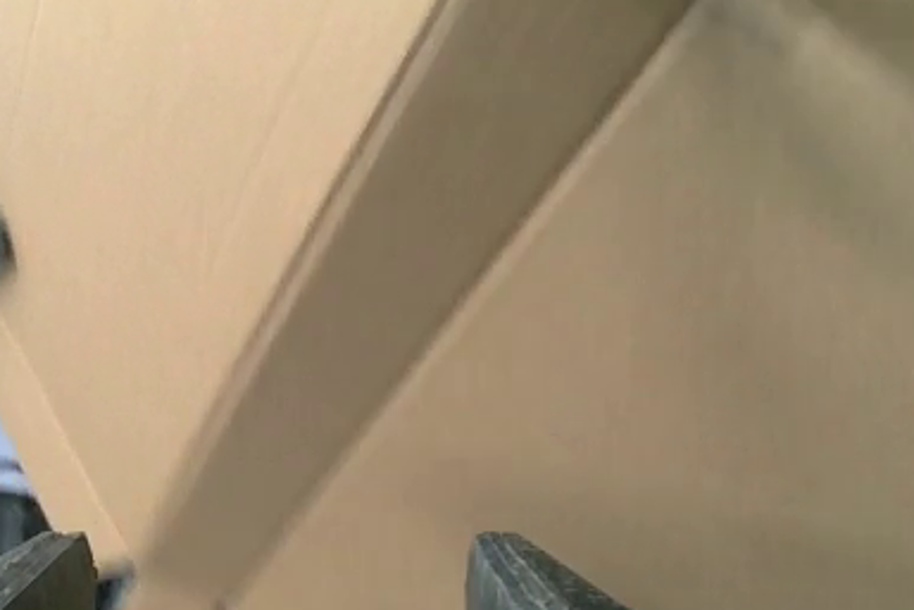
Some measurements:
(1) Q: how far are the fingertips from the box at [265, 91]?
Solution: About 8.1 centimeters.
